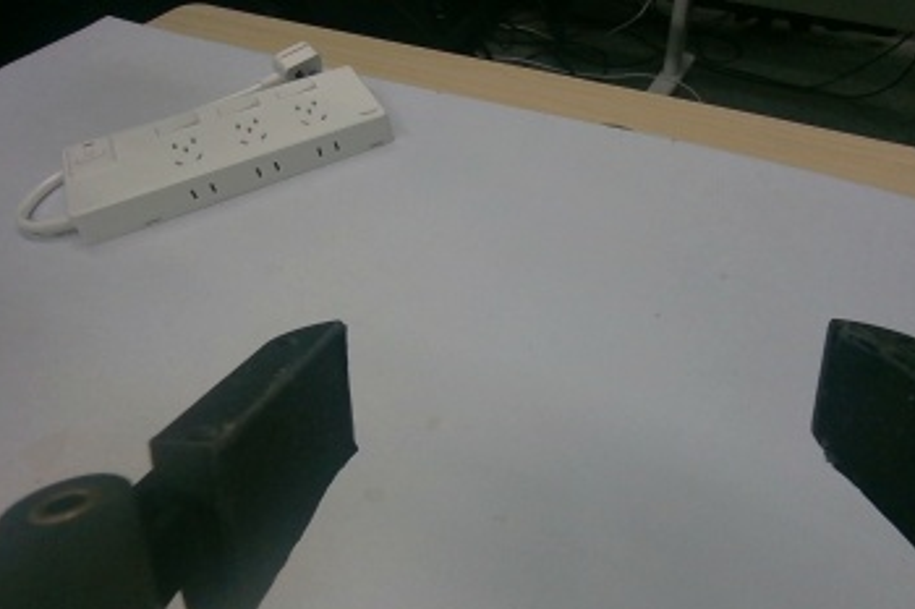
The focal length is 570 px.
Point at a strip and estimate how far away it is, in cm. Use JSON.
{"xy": [223, 150], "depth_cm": 39.0}
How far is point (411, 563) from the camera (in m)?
0.236
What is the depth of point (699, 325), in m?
0.310
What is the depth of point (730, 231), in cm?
35.6
